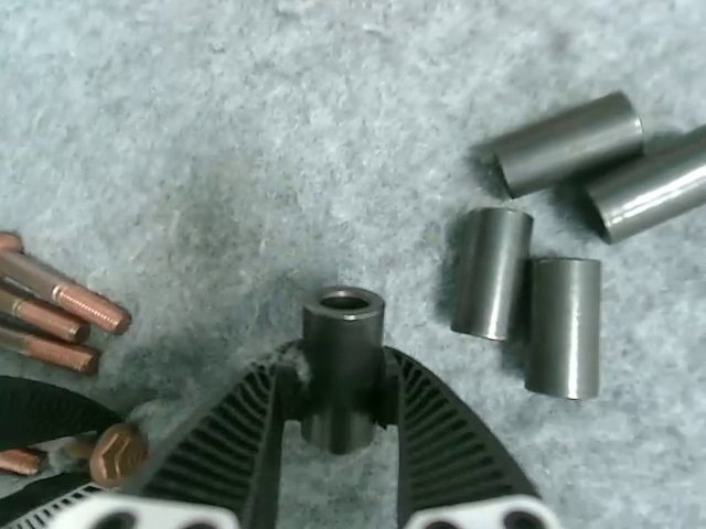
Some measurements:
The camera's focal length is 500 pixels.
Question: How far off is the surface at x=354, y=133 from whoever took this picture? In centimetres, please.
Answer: 16.6 centimetres

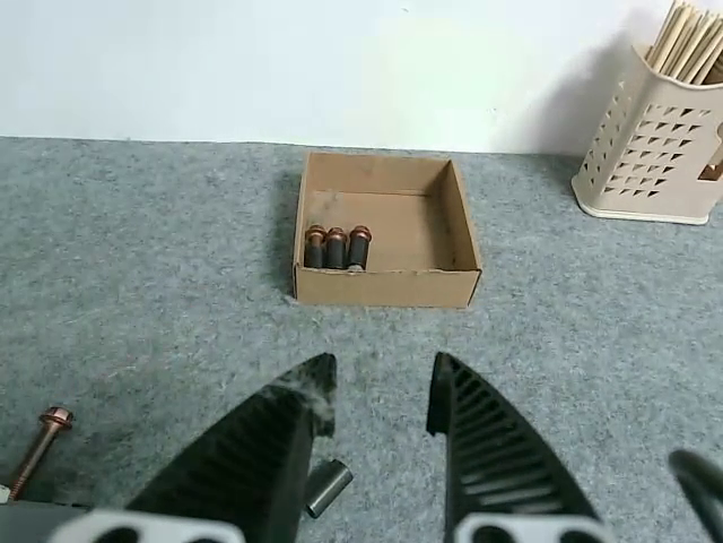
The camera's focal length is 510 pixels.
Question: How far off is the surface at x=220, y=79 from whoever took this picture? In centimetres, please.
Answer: 54.4 centimetres

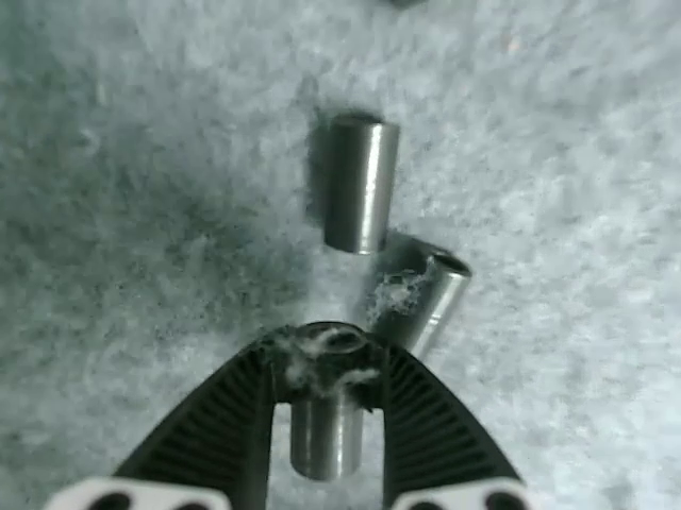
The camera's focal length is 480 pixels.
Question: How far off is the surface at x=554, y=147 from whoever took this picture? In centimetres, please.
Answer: 13.2 centimetres

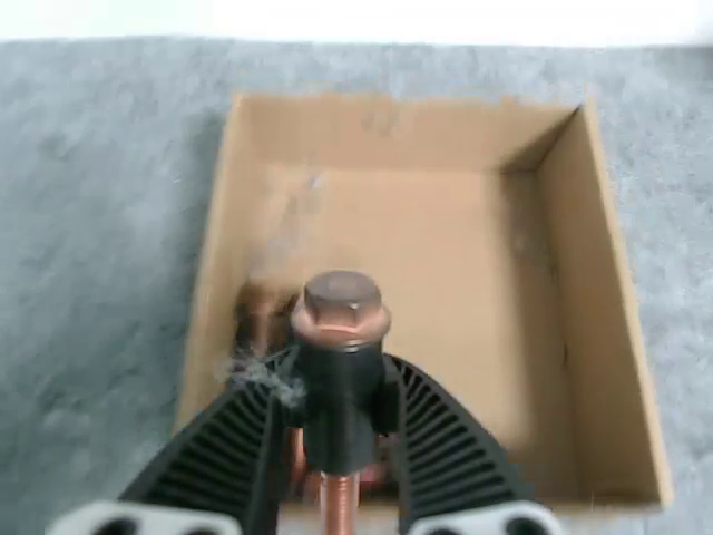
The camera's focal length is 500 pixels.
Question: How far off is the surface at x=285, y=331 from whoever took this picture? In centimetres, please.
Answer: 21.6 centimetres

